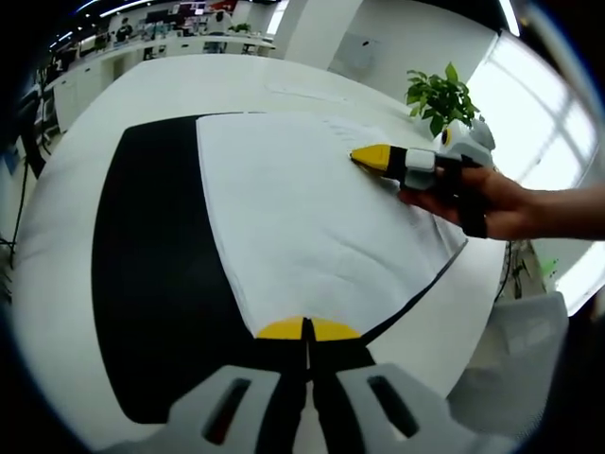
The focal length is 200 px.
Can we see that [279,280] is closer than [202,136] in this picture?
Yes

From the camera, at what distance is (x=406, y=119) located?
2.397 feet

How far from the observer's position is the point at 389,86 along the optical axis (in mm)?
2102

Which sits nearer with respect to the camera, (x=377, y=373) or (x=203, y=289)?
(x=377, y=373)

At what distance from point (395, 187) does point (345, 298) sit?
0.594 feet

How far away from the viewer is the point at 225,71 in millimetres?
390

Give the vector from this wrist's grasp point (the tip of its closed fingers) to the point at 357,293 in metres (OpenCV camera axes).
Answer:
(0.037, -0.008, 0.027)

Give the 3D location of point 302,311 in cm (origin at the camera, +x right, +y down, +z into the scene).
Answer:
(-0.2, 5.6, 12.3)

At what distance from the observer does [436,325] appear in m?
0.15

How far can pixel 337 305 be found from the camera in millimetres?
132

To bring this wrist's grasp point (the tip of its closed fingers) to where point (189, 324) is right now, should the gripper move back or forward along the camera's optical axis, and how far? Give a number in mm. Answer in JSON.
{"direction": "back", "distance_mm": 19}

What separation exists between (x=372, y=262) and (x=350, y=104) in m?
0.50

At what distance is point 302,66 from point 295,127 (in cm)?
77.5

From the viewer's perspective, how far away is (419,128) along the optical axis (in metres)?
0.70

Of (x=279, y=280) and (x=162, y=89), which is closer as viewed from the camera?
(x=279, y=280)

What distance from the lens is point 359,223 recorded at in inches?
7.30

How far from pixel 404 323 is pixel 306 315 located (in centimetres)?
9.3

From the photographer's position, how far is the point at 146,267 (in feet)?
0.34

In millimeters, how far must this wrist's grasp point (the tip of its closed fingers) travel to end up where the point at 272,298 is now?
28

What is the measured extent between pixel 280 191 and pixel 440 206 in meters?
0.18

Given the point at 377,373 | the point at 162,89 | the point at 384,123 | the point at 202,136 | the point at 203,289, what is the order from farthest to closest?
the point at 384,123, the point at 162,89, the point at 202,136, the point at 203,289, the point at 377,373

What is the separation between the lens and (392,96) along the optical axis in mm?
2136

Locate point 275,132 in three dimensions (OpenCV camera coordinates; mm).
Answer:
(-38, -123, 238)

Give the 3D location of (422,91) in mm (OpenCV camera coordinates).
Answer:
(501, -580, 592)

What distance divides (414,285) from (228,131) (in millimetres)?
267

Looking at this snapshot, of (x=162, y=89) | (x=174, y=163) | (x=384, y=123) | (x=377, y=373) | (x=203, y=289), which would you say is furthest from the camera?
(x=384, y=123)

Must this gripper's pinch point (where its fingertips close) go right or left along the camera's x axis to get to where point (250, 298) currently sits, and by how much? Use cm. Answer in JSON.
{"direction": "left", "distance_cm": 3.8}
